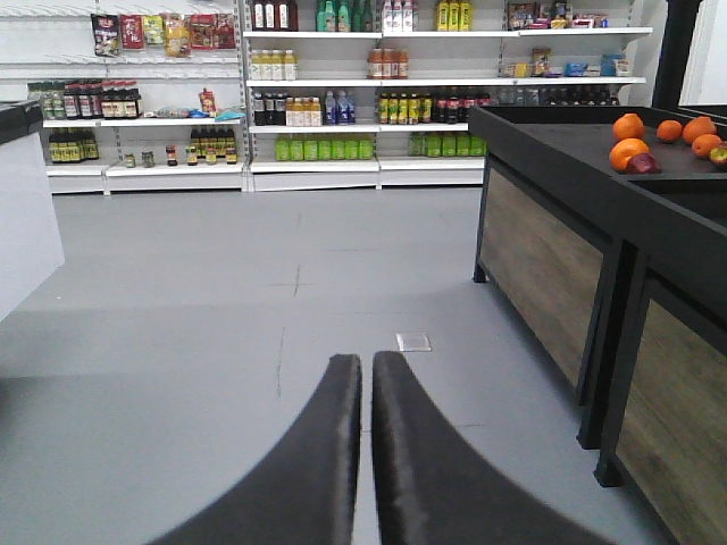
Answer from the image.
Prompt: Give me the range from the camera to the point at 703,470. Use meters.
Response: Around 1.013 meters

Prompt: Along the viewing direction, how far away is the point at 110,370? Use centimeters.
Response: Around 189.0 centimeters

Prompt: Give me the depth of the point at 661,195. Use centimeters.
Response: Around 117.2 centimeters

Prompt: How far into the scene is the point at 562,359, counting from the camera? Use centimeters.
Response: Around 163.9 centimeters

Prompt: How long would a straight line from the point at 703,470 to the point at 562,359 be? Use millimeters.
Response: Around 633 millimeters

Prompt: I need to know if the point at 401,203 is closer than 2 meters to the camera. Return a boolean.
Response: False

